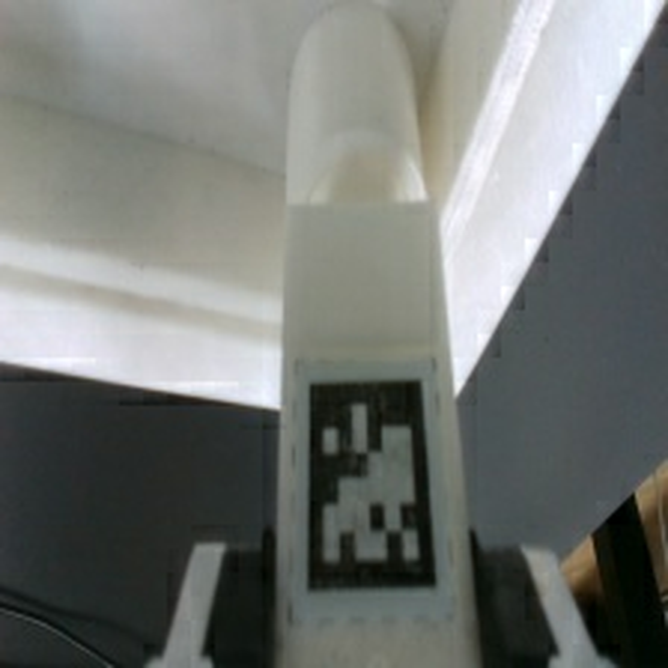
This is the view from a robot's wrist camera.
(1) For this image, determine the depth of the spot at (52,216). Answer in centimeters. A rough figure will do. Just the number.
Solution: 11
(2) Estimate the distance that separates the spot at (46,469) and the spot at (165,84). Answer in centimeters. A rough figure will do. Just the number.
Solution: 15
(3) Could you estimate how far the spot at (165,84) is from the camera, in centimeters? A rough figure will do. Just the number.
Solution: 12
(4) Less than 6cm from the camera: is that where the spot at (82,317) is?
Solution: nope
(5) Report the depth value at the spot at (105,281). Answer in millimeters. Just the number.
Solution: 118
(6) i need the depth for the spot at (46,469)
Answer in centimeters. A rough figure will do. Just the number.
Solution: 22
